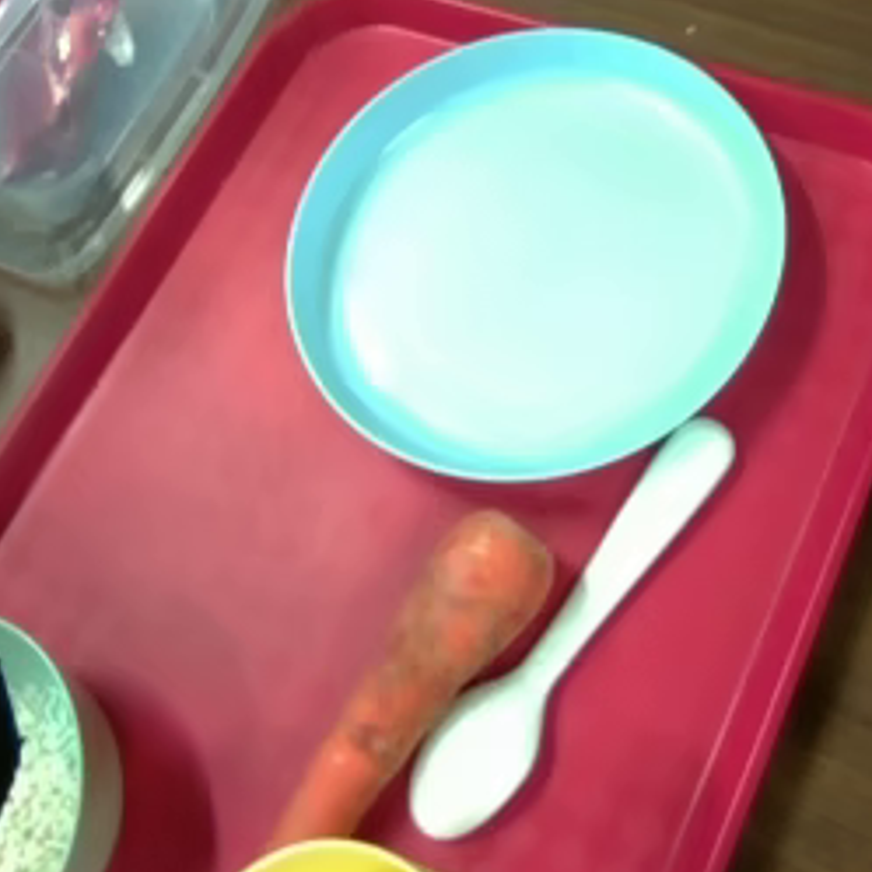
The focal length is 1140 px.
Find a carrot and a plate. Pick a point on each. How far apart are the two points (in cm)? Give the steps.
Carrot: pixel (471, 604), depth: about 34.1 cm
Plate: pixel (541, 211), depth: about 43.5 cm
Gap in the image plane: about 12.6 cm
Depth gap = 43.5 - 34.1 = 9.4 cm
Distance = sqrt(gap in the image plane^2 + depth gap^2) = sqrt(12.6^2 + 9.4^2) = 15.7 cm
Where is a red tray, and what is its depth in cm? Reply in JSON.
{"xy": [183, 530], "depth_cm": 41.2}
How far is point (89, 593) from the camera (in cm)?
40.8
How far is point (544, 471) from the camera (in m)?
0.378
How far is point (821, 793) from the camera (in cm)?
33.5
